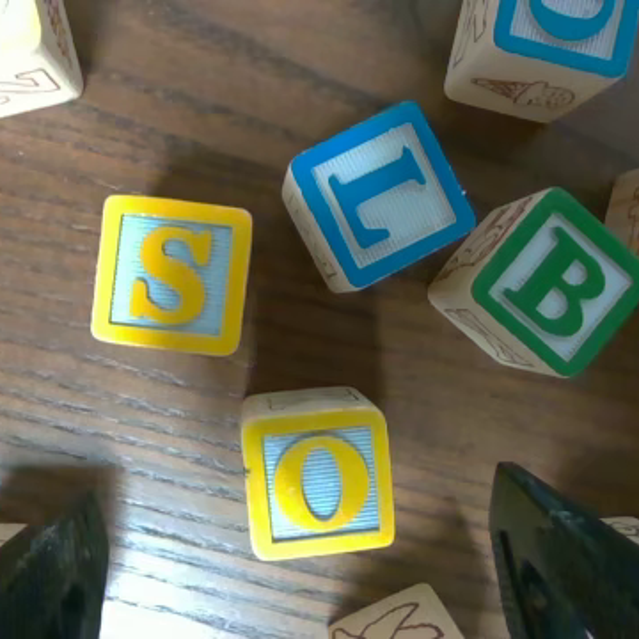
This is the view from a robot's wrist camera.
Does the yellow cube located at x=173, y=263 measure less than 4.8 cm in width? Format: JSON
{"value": true}

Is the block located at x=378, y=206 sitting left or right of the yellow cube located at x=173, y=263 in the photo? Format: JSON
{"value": "right"}

